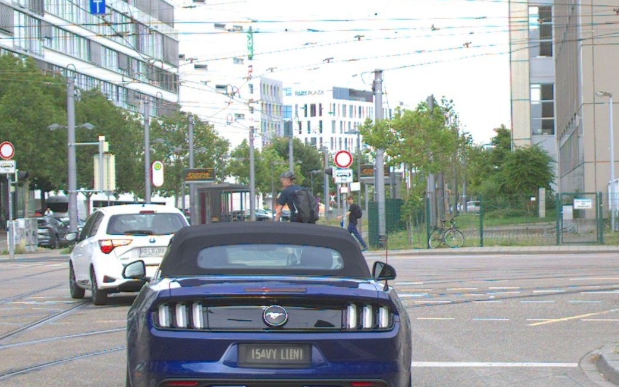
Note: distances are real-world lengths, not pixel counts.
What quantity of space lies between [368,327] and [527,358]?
762cm

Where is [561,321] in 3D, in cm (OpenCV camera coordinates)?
(310, 157, 2505)

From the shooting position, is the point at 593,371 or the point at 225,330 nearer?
the point at 225,330

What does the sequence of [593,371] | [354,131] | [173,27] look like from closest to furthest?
[593,371] < [173,27] < [354,131]

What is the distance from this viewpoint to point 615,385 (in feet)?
56.2

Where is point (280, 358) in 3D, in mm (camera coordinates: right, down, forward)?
(-175, 1012, 12588)

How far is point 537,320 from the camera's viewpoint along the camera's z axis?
82.9ft

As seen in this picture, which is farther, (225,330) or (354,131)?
(354,131)

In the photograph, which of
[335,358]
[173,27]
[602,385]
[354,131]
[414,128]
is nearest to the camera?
[335,358]

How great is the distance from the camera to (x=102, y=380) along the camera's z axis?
17.5 metres

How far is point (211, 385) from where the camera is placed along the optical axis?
12.5 m

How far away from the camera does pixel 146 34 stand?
45.8 m

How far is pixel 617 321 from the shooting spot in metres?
25.0

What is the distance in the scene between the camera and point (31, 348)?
69.2 feet

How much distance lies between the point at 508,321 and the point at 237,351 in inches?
509

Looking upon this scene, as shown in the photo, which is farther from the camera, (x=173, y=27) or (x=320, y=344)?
(x=173, y=27)

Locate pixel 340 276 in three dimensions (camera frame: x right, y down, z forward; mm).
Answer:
(197, 524, 13016)

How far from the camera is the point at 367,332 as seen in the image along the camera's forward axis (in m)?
12.6

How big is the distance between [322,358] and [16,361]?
25.0 ft

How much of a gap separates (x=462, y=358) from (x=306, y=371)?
742 cm

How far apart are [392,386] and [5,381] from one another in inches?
223

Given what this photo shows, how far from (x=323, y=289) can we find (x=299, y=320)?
43cm

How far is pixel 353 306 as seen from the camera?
12623 millimetres
